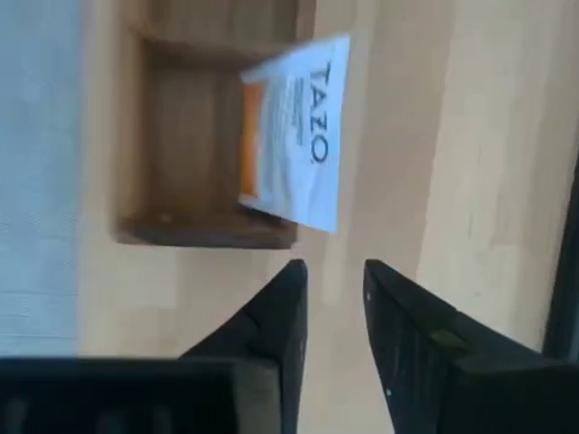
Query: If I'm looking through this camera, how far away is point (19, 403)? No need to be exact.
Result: That's 0.03 meters.
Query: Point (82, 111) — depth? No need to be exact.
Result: It's about 0.20 meters away.
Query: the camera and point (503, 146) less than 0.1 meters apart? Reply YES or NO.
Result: NO.
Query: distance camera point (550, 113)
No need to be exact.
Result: Around 0.25 meters.
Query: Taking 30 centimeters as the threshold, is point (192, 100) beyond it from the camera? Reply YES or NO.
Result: NO.
